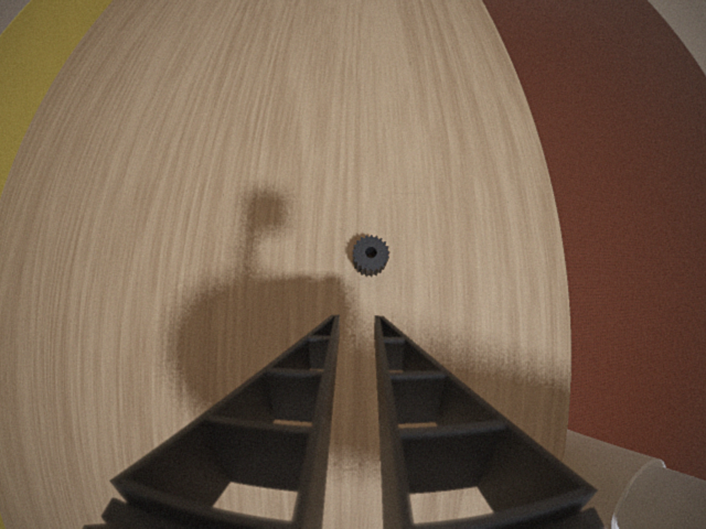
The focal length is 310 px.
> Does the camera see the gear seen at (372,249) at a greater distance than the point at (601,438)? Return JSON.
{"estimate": false}
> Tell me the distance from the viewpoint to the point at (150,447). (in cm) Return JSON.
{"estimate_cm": 19.0}
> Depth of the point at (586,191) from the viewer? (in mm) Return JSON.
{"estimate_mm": 1072}
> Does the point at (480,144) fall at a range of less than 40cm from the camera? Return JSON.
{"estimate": true}
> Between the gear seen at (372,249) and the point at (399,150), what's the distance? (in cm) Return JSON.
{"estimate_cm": 9.6}
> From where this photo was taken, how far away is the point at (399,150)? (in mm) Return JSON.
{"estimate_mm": 249}
